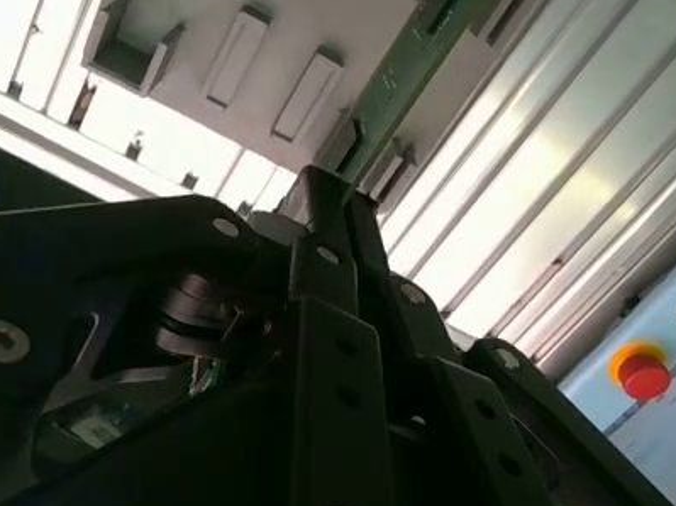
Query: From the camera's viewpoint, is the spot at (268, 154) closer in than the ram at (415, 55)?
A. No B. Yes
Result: A. No
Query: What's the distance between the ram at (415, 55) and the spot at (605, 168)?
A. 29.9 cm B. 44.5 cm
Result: A. 29.9 cm
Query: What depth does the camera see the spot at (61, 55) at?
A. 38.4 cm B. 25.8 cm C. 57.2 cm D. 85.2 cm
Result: A. 38.4 cm
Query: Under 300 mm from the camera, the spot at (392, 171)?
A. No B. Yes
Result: A. No
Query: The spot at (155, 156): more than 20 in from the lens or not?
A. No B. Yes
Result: A. No
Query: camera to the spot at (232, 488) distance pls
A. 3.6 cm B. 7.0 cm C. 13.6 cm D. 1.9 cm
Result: B. 7.0 cm
